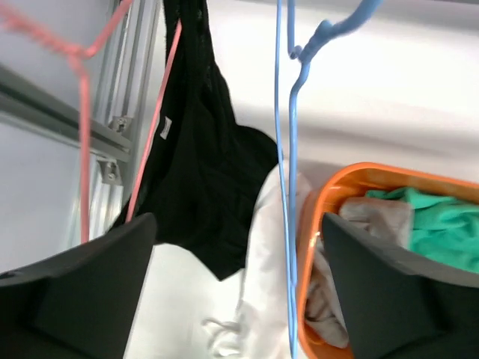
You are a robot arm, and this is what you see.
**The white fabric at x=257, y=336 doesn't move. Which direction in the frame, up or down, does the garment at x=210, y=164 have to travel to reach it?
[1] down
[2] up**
1

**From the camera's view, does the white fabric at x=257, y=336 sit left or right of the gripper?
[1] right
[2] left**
1

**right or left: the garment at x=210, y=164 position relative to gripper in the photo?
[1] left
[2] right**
1

